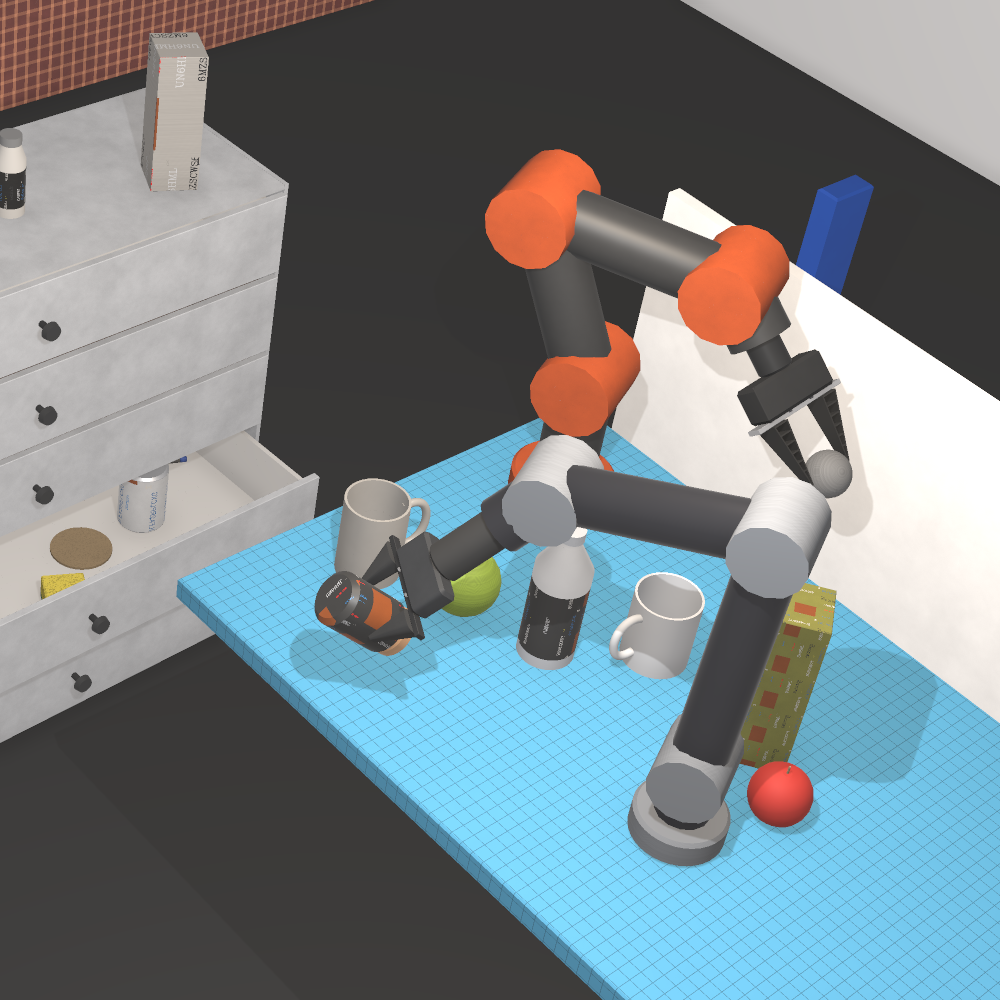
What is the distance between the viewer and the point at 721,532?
2.073 metres

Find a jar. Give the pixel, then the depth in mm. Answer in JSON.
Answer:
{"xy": [358, 611], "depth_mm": 2271}

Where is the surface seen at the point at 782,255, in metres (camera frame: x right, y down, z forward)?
(0.324, -0.281, 2.534)

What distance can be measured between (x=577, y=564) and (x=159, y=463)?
3.621 feet

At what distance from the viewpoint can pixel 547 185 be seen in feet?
8.111

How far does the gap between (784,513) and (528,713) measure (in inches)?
20.07

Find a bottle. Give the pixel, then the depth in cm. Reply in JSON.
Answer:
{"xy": [556, 604], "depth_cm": 242.7}

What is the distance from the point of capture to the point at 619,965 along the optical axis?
217.8 cm

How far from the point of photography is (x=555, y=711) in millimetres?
2440

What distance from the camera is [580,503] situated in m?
2.175

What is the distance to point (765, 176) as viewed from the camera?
4.914 m

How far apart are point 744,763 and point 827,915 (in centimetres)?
21.4

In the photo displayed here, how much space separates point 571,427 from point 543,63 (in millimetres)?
2711

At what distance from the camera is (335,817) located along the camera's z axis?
3.244 metres

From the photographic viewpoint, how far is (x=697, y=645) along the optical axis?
256.2 cm

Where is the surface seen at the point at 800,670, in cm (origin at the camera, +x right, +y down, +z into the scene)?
(31.6, 18.0, 232.5)

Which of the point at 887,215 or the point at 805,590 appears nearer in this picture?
the point at 805,590

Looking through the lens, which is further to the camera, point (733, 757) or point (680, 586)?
point (680, 586)

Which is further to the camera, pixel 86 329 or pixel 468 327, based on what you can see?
pixel 468 327
